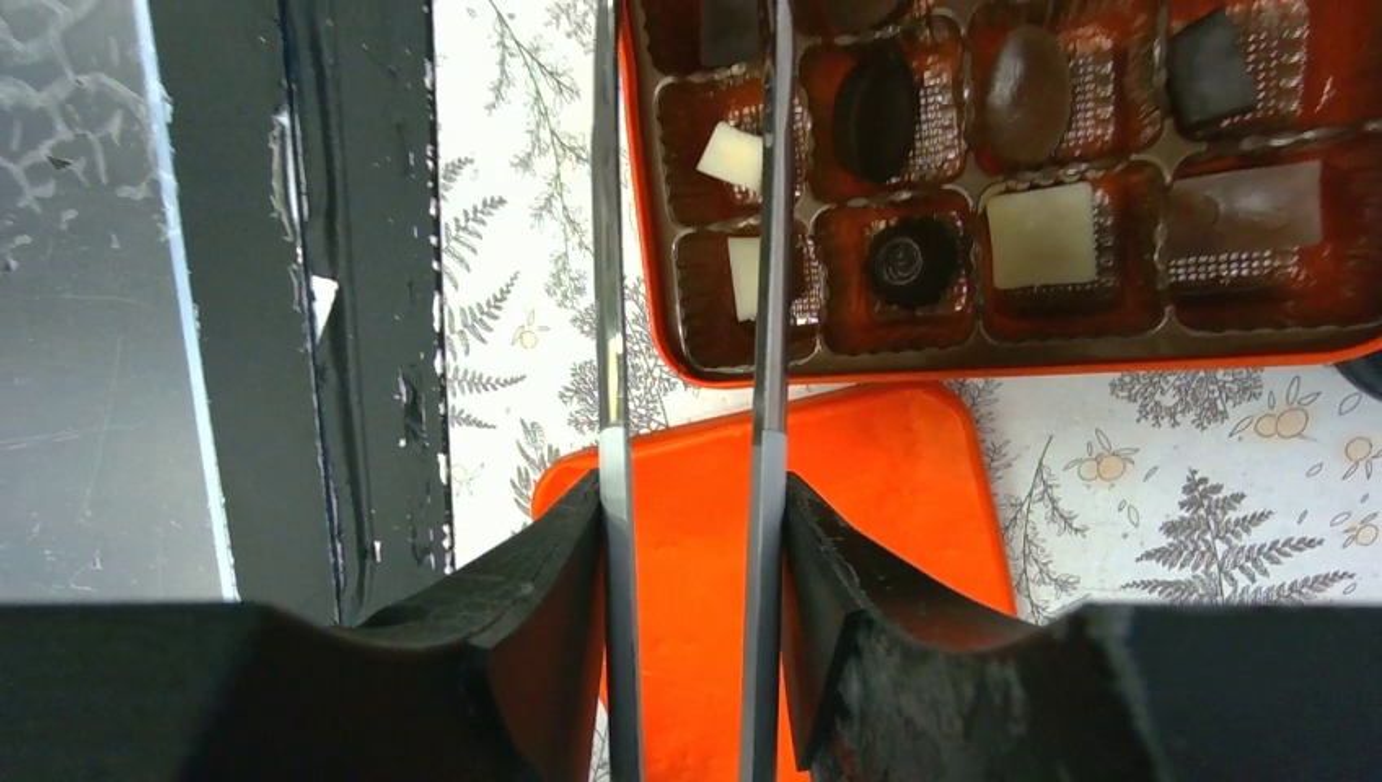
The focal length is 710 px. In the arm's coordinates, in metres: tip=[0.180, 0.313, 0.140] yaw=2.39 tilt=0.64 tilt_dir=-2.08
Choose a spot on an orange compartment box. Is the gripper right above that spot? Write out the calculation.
Orange compartment box: pixel (1226, 305)
Going straight down, the gripper lands at: (758, 360)
Gap right in the image ≈ 0.126 m
Gap up in the image ≈ 0.032 m
Image right, in the arm's axes = (cos(yaw), sin(yaw)) = (cos(2.39), sin(2.39)) = (-0.731, 0.683)
Image up, in the arm's axes = (-sin(yaw), cos(yaw)) = (-0.683, -0.731)
Move = gap right × image right + gap up × image up = 0.126 × (-0.731, 0.683) + 0.032 × (-0.683, -0.731) = (-0.114, 0.063) m
Goal = tip + move = (0.180, 0.313) + (-0.114, 0.063) = (0.066, 0.376) m
Length of the move = √((-0.114)² + 0.063²) = 0.130 m
Lined up (within 0.02 m)? 0.130 ≥ 0.02, so no
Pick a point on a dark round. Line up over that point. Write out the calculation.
Dark round: pixel (875, 101)
Going straight down, the gripper lands at: (758, 360)
Gap right in the image ≈ 0.038 m
Gap up in the image ≈ 0.086 m
Image right, in the arm's axes = (cos(yaw), sin(yaw)) = (cos(2.39), sin(2.39)) = (-0.731, 0.683)
Image up, in the arm's axes = (-sin(yaw), cos(yaw)) = (-0.683, -0.731)
Move = gap right × image right + gap up × image up = 0.038 × (-0.731, 0.683) + 0.086 × (-0.683, -0.731) = (-0.087, -0.037) m
Goal = tip + move = (0.180, 0.313) + (-0.087, -0.037) = (0.093, 0.276) m
Length of the move = √((-0.087)² + (-0.037)²) = 0.095 m
Lined up to begin with (within 0.02 m)? 0.095 ≥ 0.02, so no
